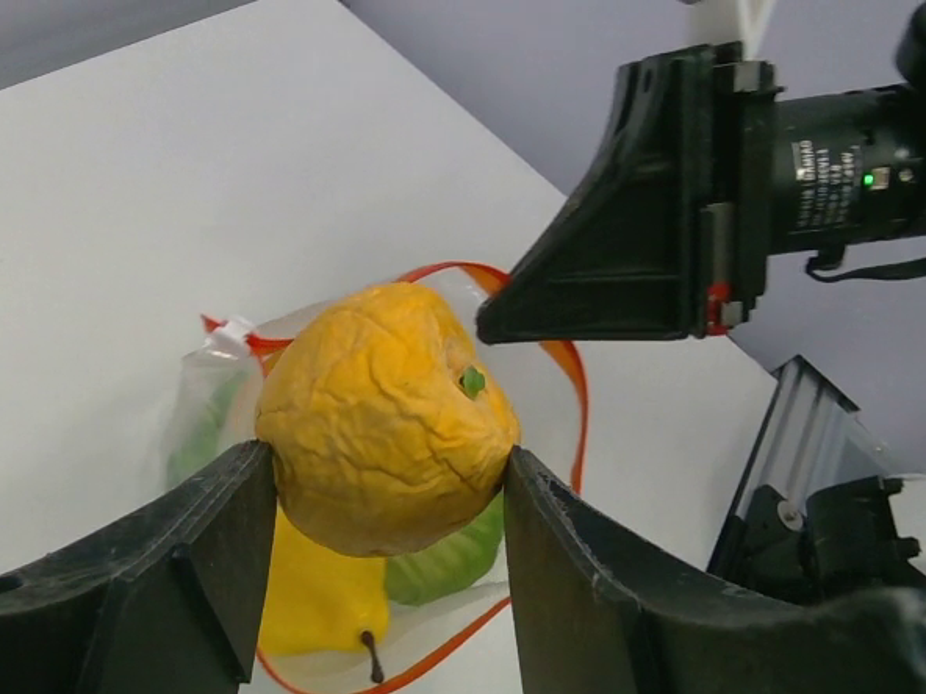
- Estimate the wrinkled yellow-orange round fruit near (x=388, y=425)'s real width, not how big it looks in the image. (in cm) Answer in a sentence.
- The breadth of the wrinkled yellow-orange round fruit near (x=388, y=425) is about 4.9 centimetres.
